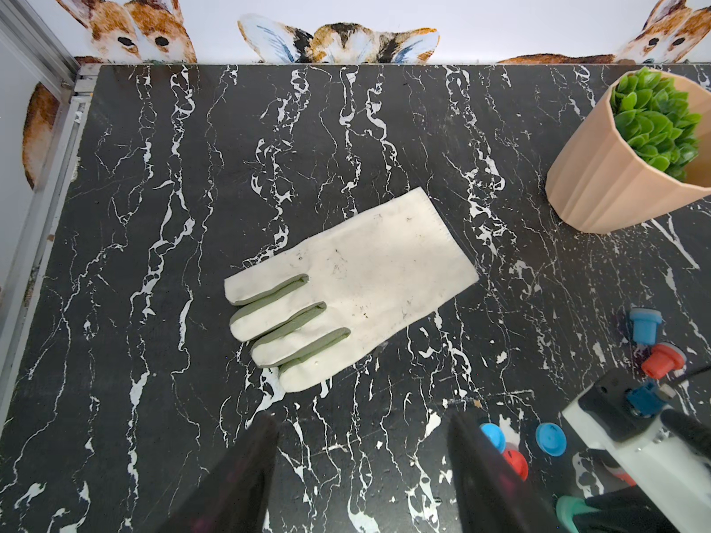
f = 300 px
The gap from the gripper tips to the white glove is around 234 mm.
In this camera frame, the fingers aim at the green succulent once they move up.
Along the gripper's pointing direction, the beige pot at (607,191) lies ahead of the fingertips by 238 mm.
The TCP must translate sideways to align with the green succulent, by 270 mm right.
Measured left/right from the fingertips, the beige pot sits 247 mm right.
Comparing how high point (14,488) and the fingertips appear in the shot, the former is lower.
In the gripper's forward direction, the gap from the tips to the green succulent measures 240 mm.
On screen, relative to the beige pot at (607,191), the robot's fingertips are lower.
